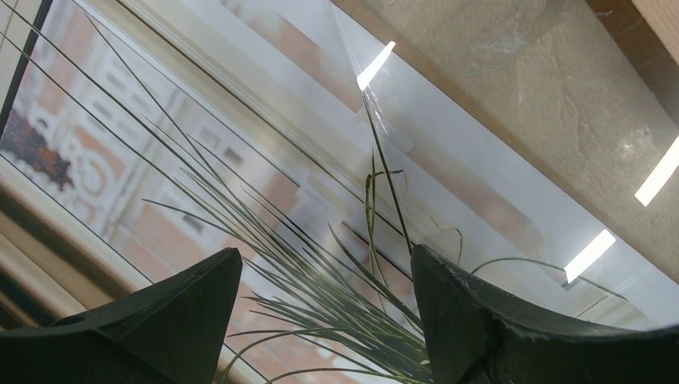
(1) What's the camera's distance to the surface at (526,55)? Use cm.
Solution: 12.9
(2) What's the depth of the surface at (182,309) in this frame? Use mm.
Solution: 93
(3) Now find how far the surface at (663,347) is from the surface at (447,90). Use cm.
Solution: 11.4
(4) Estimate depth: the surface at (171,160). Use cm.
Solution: 16.7
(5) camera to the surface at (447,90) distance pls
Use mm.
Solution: 136
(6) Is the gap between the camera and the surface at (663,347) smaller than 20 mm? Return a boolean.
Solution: false
